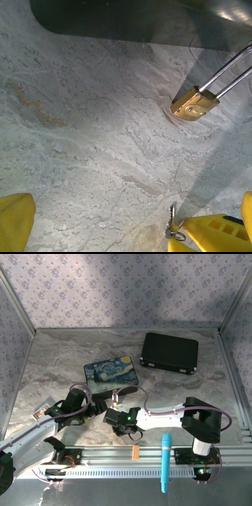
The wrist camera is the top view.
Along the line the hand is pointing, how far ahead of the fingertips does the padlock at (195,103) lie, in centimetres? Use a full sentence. To be level with the padlock at (195,103), the gripper must still advance 7.5 centimetres.
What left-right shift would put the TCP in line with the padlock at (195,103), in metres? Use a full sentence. The TCP must translate sideways to align with the padlock at (195,103), by 0.043 metres to the right.
